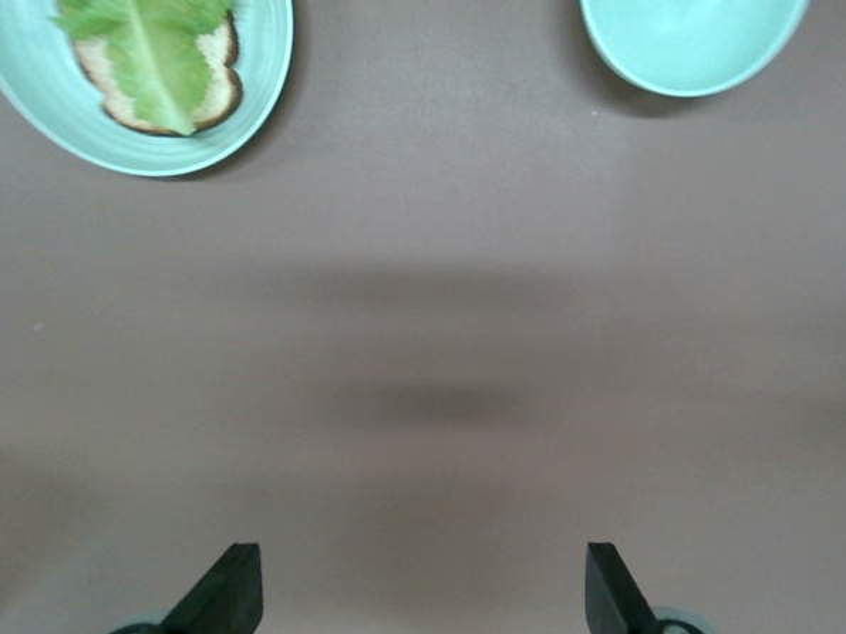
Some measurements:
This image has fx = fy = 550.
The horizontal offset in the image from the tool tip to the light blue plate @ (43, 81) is 27cm left.
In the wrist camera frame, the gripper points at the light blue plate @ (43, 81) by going up.
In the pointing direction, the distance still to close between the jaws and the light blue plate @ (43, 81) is 22cm.
